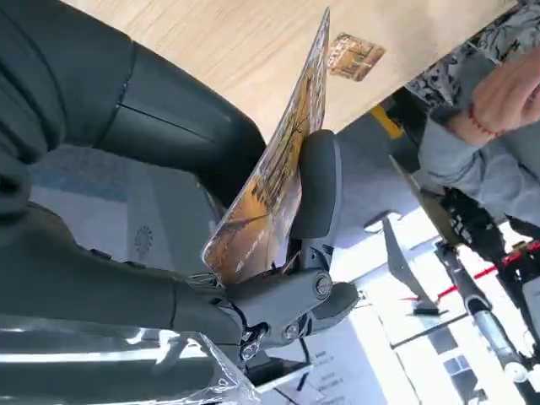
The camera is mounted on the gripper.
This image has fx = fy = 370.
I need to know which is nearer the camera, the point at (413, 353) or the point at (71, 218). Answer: point at (71, 218)
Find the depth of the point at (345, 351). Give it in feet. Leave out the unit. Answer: 16.0
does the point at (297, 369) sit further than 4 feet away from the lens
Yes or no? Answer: No.
